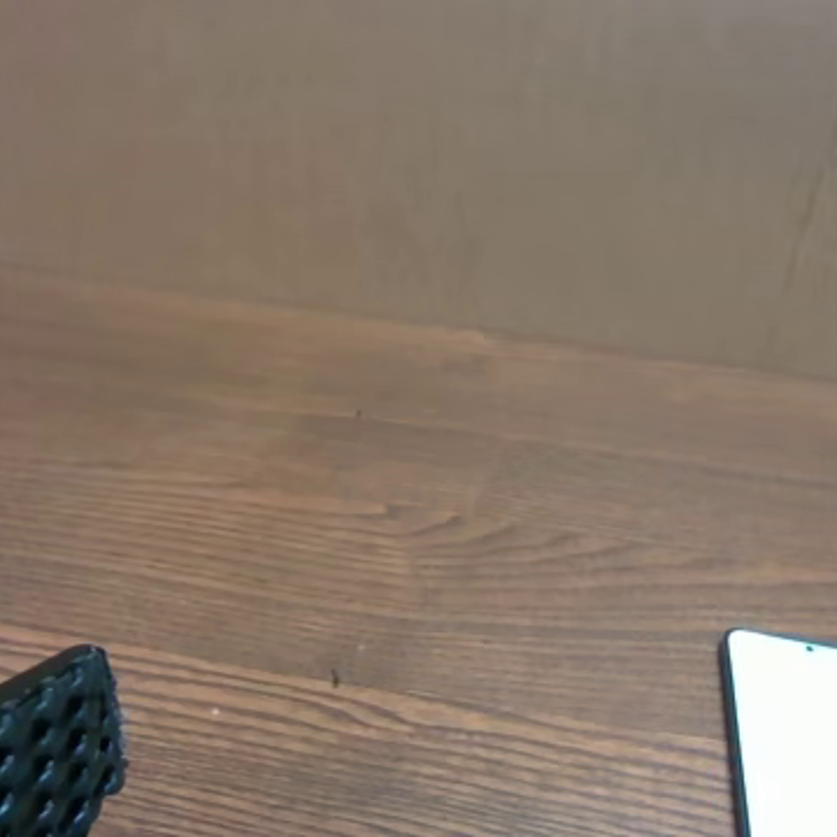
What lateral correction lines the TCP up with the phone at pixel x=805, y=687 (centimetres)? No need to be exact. 14 cm to the right
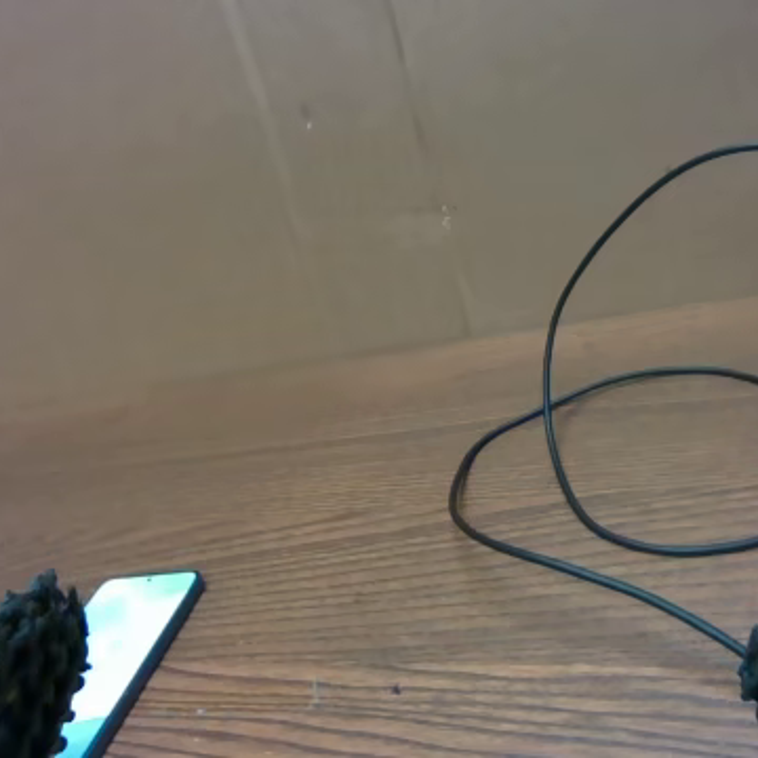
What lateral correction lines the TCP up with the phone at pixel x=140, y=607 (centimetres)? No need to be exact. 18 cm to the left
